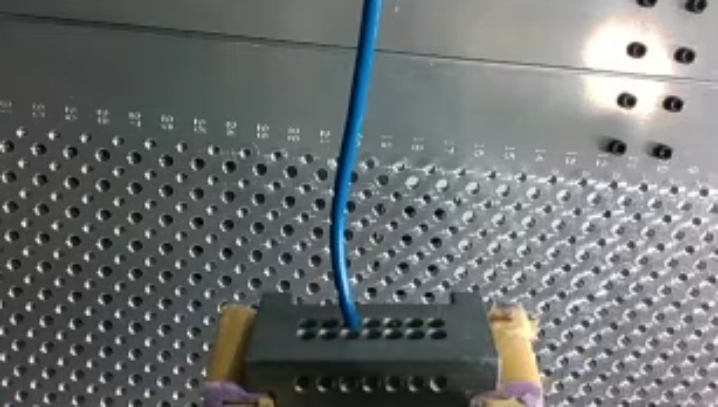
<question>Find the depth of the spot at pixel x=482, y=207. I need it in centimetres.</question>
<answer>46.6 centimetres.</answer>
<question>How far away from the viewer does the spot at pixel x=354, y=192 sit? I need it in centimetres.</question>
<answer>46.3 centimetres.</answer>
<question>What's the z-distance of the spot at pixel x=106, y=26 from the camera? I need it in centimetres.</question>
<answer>43.6 centimetres.</answer>
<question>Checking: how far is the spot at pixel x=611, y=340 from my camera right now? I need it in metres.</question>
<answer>0.492 metres.</answer>
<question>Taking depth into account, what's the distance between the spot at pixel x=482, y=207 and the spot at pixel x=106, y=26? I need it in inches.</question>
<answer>10.3 inches.</answer>
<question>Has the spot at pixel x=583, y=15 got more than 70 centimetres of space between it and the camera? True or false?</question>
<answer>False.</answer>
